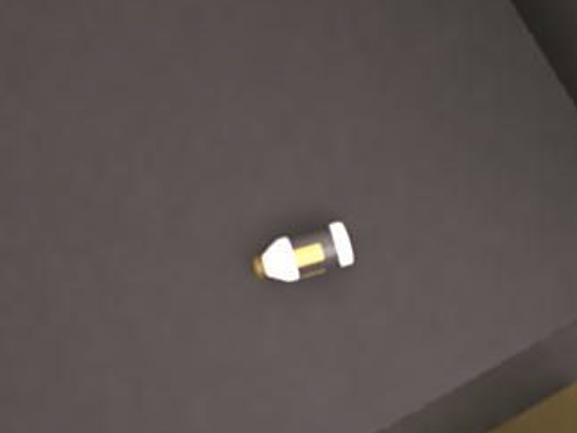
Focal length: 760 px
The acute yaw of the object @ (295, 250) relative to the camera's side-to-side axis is 16°.
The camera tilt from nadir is 7°.
